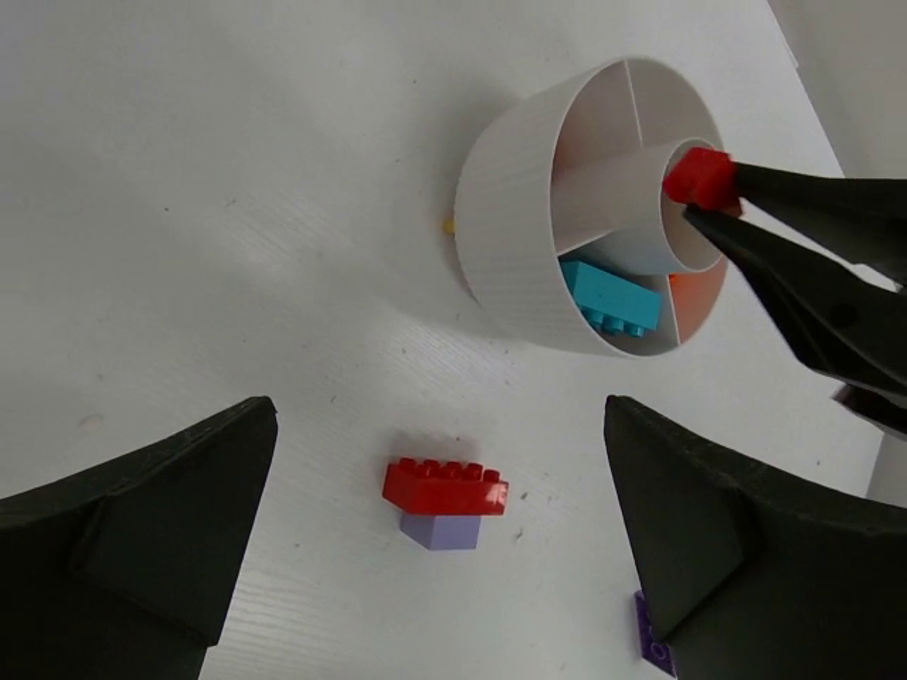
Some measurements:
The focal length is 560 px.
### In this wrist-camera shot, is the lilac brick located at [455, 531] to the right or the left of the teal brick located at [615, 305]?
left

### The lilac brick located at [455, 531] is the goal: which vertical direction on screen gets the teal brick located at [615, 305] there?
down

